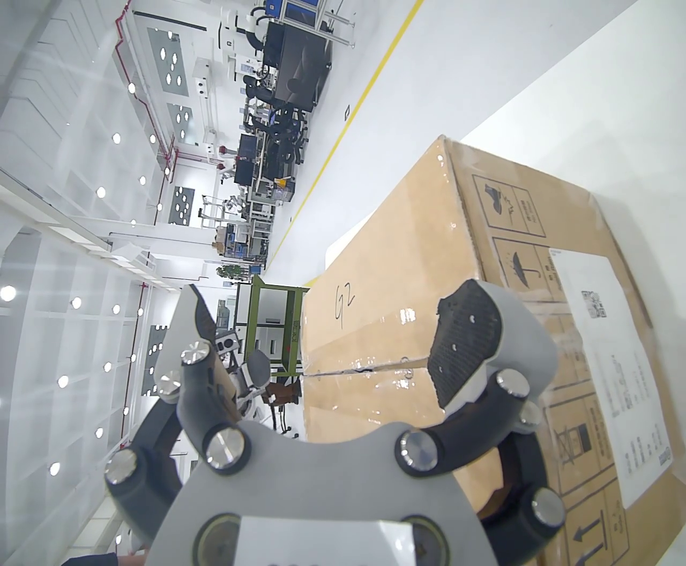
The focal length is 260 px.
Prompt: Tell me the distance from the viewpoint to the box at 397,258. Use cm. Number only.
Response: 15.9

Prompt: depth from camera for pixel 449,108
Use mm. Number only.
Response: 1185

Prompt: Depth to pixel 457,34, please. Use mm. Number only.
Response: 1169

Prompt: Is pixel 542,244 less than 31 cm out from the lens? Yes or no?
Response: Yes.

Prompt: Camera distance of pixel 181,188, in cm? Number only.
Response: 553.9

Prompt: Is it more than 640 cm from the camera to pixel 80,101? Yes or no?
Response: No.

